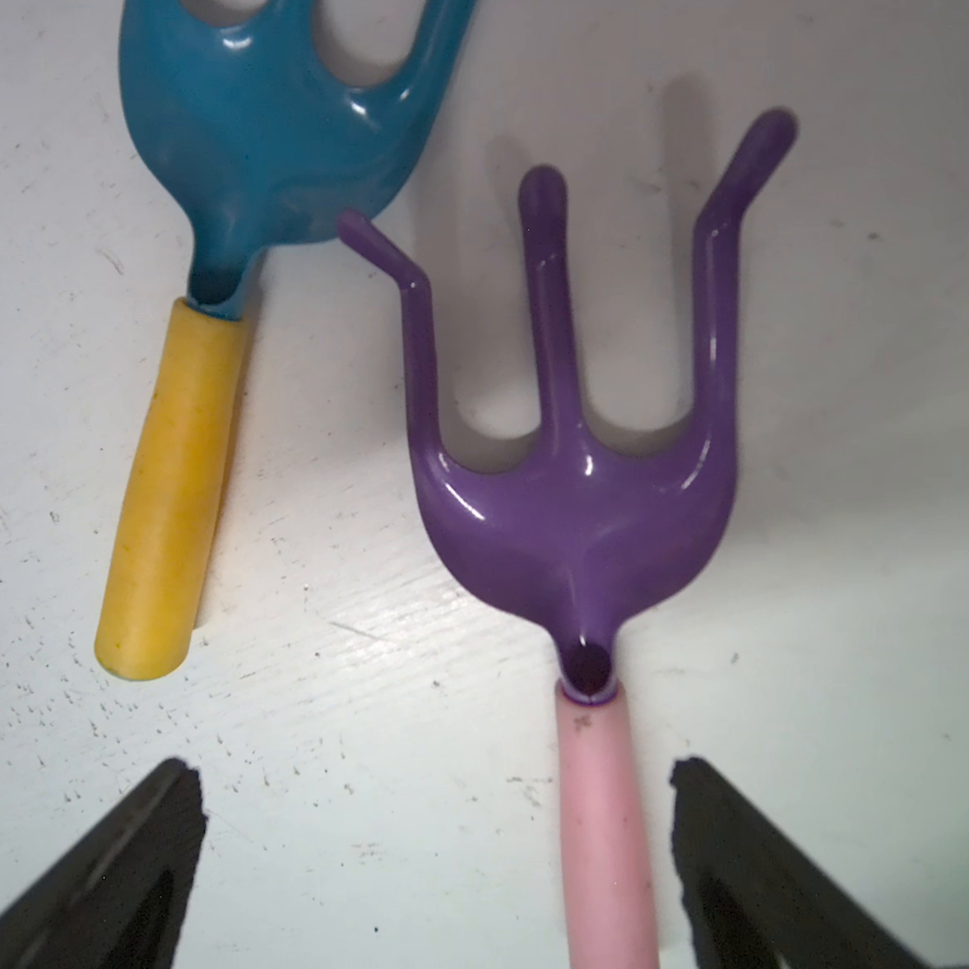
the pink handle near (609, 898) depth value (cm):
14.4
physical length of the yellow handle near (181, 456) (cm):
9.7
Euclidean the yellow handle near (181, 456)–the pink handle near (609, 898) (cm):
15.1
